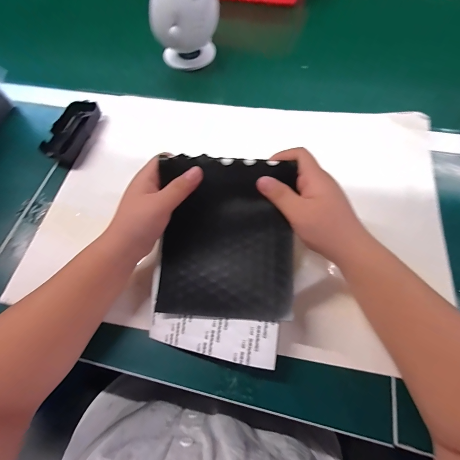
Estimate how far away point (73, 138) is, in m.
0.387
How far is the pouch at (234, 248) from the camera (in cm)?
25.8
